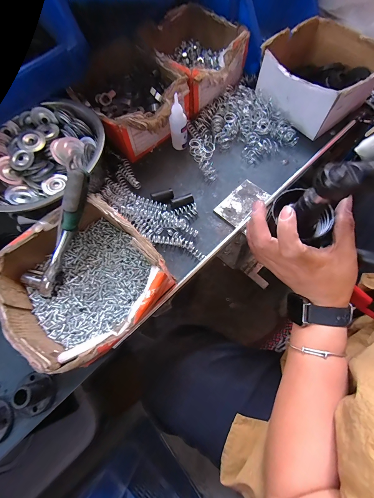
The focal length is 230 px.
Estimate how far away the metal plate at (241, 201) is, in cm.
32.9
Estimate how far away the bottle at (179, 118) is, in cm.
33.8
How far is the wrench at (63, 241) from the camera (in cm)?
26.2
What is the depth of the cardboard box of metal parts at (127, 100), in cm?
36.9
